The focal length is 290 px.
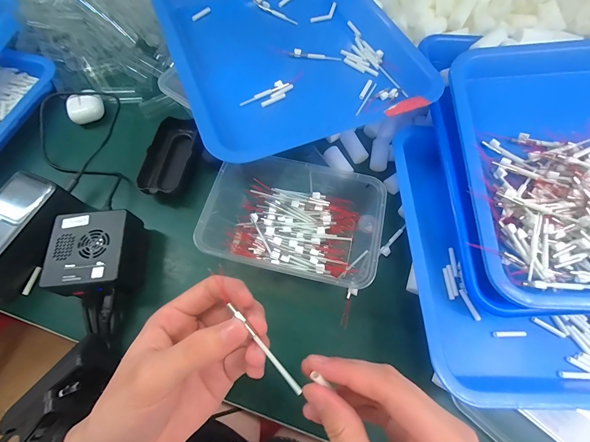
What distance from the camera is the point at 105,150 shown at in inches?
14.44

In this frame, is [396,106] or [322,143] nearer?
[396,106]

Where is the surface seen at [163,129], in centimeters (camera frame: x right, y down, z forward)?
(-17.0, -11.9, 38.0)

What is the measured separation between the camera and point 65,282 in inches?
10.68

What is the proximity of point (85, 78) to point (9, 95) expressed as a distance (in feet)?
0.332

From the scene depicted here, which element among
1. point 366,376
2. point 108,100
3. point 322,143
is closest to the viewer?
point 366,376

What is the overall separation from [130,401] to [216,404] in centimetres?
6.0

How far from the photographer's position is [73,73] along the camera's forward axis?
1.441ft

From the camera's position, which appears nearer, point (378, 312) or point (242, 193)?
point (378, 312)

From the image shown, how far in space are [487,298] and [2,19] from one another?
70.8 centimetres

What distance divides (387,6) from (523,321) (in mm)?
429

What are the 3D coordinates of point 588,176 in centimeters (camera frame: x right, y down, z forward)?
(26.4, -4.0, 26.4)

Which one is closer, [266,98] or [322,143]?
[266,98]

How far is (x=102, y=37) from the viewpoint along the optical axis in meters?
0.441

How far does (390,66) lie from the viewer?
14.06 inches

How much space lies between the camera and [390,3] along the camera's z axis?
1.334 ft

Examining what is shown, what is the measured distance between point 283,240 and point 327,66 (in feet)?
0.734

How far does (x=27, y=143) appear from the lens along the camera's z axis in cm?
39.4

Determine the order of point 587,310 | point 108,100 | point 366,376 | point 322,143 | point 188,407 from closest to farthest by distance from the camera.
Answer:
1. point 366,376
2. point 188,407
3. point 587,310
4. point 322,143
5. point 108,100

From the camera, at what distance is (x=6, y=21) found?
1.382ft

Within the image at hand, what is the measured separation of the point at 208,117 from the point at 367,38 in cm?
24.2

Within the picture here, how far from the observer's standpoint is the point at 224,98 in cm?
32.1

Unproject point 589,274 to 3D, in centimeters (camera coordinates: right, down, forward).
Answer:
(25.8, 4.7, 25.7)
